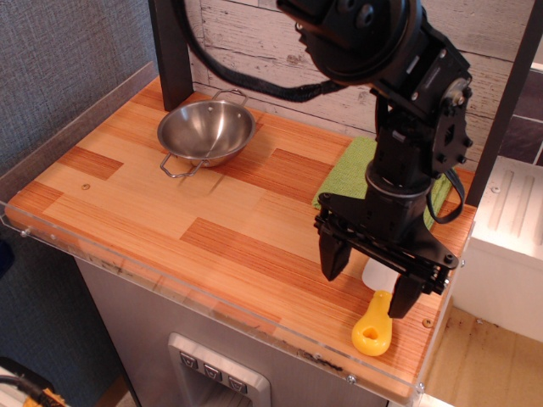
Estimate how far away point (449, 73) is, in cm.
24.6
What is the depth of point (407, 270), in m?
0.342
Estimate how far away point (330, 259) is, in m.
0.376
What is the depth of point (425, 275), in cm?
33.4
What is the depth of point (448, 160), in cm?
29.4
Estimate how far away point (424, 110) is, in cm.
25.4
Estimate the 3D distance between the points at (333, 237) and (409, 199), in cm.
7.5
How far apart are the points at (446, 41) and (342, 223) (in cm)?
16.4
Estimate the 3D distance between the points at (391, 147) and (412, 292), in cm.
10.5
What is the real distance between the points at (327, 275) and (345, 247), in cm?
2.6
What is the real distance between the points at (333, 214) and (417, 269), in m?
0.069
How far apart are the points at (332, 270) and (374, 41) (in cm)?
21.8
